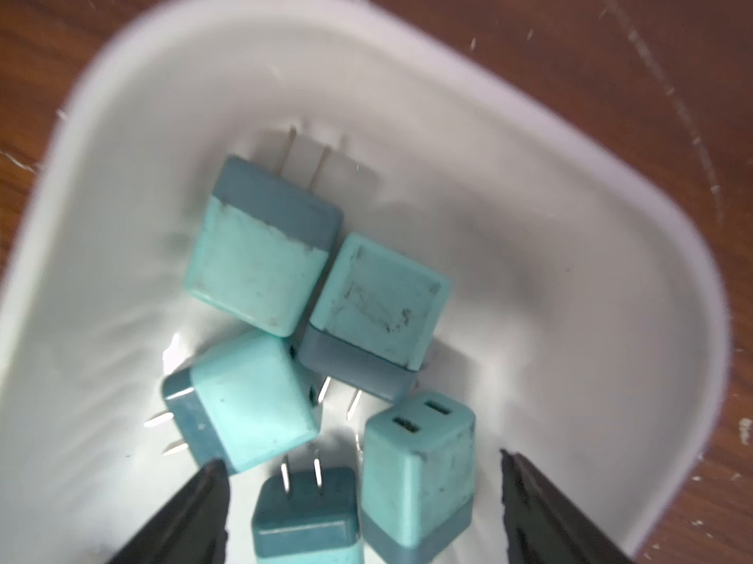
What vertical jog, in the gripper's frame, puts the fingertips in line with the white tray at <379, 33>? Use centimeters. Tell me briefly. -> Move the gripper 9.7 centimetres up.
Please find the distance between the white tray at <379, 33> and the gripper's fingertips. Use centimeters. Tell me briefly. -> 10.0 centimetres away.
